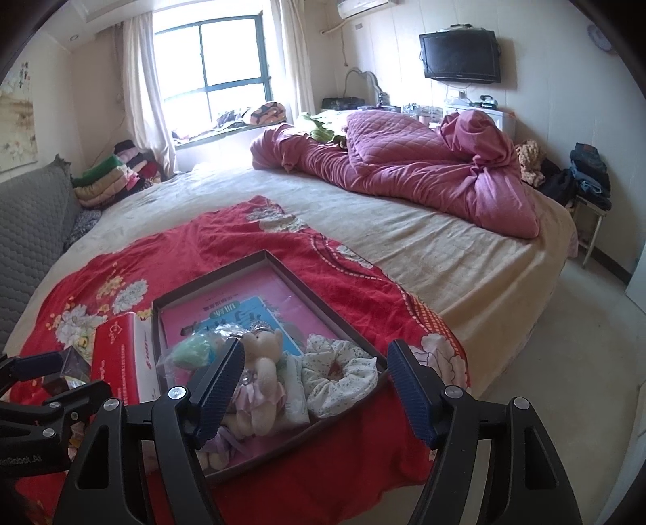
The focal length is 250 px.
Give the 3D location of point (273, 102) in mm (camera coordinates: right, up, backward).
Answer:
(-562, 2211, -2571)

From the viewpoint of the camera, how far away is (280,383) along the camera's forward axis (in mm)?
218

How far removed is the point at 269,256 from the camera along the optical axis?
430 mm

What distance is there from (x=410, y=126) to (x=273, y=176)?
0.61 m

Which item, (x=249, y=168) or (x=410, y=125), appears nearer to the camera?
(x=410, y=125)

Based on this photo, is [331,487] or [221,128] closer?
[331,487]

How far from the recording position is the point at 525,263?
369 mm

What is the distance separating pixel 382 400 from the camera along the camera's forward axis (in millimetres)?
228

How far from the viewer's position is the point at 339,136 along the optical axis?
945 millimetres

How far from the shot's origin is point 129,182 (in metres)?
1.43

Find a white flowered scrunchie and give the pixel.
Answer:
(339, 376)

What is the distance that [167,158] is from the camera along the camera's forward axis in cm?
203.9

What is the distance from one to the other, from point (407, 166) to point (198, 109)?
342.3 centimetres

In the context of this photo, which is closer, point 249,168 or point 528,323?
point 528,323

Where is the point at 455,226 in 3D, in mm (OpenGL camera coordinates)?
(313, 114, -500)

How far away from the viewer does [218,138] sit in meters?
2.46

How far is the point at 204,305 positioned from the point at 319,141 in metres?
0.89

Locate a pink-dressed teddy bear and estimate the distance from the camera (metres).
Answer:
(263, 360), 0.211 metres

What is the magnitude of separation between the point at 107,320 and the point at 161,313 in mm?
177

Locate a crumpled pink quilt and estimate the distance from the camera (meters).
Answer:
[404, 170], 0.621 meters

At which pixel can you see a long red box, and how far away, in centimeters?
[117, 364], 19.0 centimeters

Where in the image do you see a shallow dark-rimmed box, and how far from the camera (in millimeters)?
[210, 279], 403 millimeters
